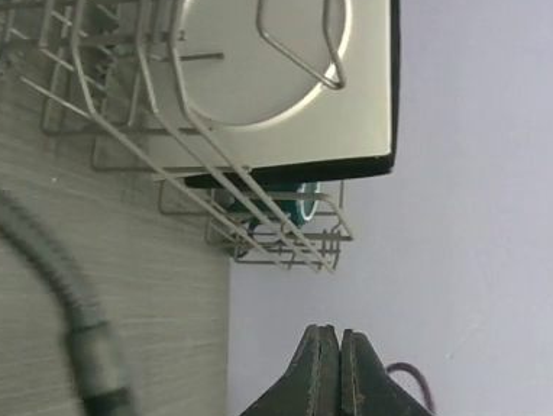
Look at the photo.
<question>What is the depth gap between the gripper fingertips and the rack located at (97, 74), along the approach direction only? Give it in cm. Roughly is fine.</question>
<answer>About 32 centimetres.</answer>
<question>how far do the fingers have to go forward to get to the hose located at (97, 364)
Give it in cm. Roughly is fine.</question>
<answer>About 3 centimetres.</answer>
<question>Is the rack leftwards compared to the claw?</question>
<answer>Yes.</answer>
